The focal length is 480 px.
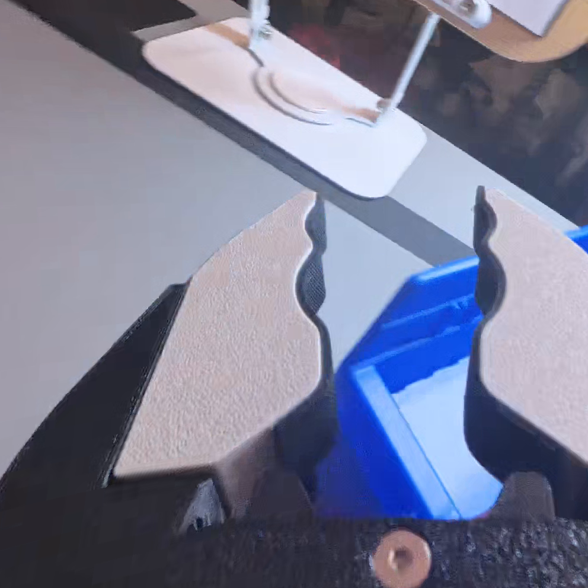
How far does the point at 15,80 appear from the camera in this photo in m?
0.332

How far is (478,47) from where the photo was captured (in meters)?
1.796

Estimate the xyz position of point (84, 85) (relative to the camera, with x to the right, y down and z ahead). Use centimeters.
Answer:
(-13.7, -14.6, 34.9)

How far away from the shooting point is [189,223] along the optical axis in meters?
0.304

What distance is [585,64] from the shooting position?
3.964 ft

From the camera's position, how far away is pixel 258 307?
0.092 m

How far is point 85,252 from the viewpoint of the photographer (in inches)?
10.80

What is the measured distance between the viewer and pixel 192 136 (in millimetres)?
351

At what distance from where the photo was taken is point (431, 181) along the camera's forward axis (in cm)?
41.6

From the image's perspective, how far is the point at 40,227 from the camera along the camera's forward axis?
27.5 centimetres

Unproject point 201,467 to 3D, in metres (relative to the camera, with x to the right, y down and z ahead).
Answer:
(-0.010, 0.022, 0.070)
